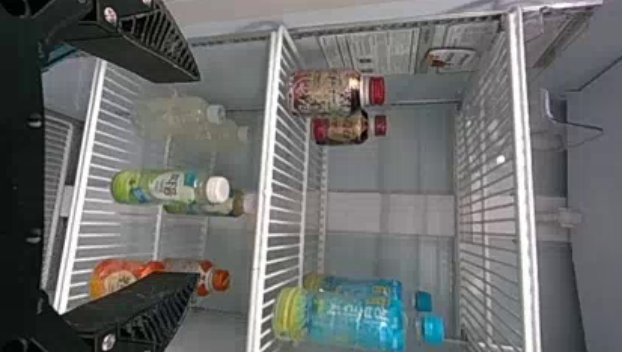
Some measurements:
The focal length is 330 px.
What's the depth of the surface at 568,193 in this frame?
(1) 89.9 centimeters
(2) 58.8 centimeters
2
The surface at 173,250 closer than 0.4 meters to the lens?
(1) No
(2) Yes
1
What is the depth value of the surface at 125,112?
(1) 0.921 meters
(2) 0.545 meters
2
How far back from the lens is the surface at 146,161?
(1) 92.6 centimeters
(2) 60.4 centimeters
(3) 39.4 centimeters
2
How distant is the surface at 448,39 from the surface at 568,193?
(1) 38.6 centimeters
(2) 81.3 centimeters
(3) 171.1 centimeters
1
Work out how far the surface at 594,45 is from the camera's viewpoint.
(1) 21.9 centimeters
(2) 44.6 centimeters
2
